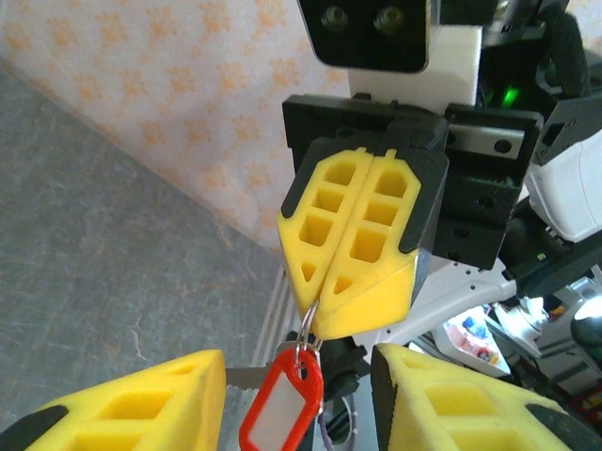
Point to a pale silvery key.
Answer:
(252, 377)

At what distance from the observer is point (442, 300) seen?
0.433 metres

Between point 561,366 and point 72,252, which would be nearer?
point 72,252

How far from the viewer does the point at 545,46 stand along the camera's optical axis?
193 millimetres

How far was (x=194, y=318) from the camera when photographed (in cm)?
52.0

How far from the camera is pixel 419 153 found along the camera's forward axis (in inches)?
5.09

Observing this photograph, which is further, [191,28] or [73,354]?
[191,28]

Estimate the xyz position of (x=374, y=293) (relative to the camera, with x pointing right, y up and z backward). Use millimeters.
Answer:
(24, -21, -113)

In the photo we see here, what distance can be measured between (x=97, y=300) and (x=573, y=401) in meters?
4.310

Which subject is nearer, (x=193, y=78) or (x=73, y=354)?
(x=73, y=354)

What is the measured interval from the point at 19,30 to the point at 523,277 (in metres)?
0.890

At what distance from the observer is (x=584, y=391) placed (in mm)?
3188

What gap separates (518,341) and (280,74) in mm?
1121

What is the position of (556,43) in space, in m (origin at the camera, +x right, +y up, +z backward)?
(0.135, 0.095, -0.191)

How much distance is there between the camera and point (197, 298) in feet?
1.799

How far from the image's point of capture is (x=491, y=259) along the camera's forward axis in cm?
16.2

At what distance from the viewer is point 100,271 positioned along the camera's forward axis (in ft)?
1.572

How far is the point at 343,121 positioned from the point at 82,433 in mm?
134
